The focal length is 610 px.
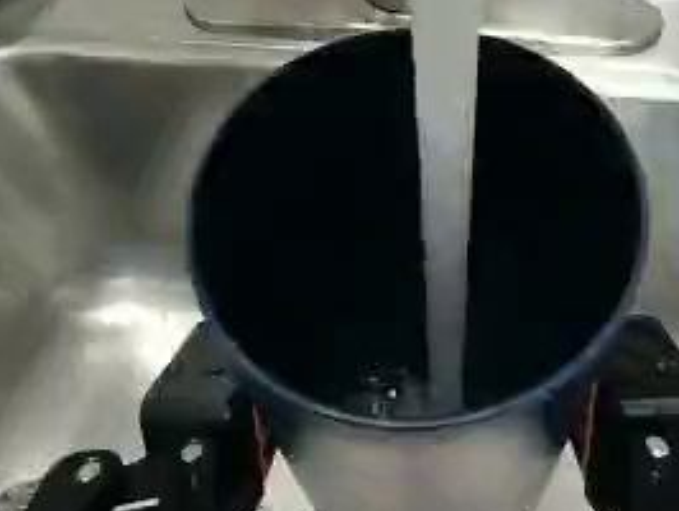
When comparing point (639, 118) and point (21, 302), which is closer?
point (639, 118)

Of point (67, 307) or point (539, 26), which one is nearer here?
point (539, 26)

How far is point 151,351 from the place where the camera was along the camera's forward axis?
0.457 m

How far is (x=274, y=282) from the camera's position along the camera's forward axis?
13.9 cm

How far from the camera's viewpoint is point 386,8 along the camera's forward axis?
11.95 inches

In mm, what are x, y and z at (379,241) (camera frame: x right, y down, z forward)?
(10, -4, 157)

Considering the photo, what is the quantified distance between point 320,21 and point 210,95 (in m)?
0.073

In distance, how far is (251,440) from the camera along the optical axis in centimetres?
14.3

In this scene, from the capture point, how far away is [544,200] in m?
0.127

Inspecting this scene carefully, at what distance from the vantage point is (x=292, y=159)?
0.128 metres

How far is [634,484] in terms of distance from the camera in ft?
0.375

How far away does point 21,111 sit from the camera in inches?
14.43

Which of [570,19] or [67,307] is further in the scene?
[67,307]

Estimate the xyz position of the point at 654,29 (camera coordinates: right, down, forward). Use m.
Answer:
(0.161, -0.116, 0.284)

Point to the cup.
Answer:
(409,499)

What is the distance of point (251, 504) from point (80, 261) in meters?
0.349

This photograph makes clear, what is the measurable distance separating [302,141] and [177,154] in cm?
27.0

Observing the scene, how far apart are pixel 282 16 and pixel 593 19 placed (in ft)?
0.548
